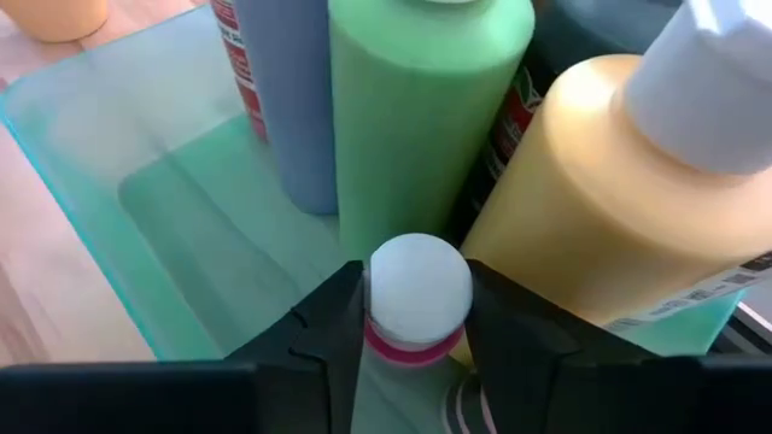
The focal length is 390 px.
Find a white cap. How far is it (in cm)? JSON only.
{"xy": [419, 269], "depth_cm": 9.3}
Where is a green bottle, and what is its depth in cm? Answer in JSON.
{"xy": [425, 53], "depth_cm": 7.5}
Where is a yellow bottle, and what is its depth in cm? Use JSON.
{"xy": [629, 206], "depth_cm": 6.0}
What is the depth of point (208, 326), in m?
0.18
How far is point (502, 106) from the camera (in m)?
0.11
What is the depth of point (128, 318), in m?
0.17
